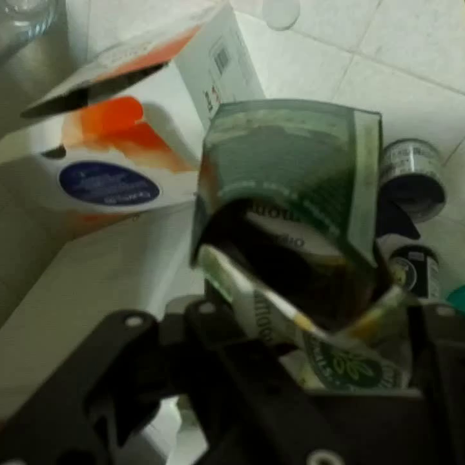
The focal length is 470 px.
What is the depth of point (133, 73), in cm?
28.8
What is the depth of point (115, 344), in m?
0.108
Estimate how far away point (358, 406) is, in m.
0.092
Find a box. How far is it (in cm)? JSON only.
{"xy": [101, 160], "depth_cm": 28.7}
